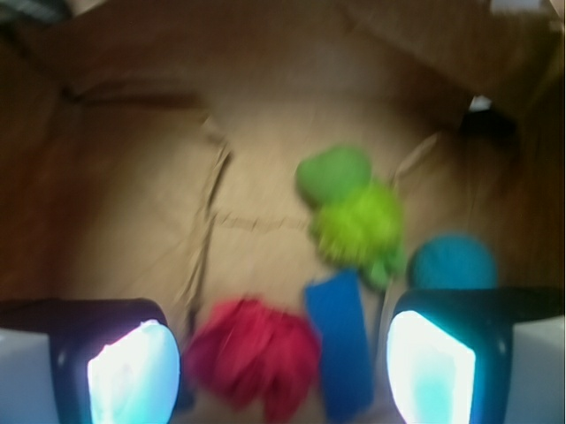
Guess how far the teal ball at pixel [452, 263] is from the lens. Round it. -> I'd say 14 cm.
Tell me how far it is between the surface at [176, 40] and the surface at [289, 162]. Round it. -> Just about 9 cm.
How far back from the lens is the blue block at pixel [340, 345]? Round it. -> About 14 cm from the camera.
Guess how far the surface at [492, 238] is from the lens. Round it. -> The surface at [492, 238] sits about 16 cm away.
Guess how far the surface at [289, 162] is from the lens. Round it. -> 17 cm or so.
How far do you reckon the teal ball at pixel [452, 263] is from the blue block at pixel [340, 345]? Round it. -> My estimate is 7 cm.
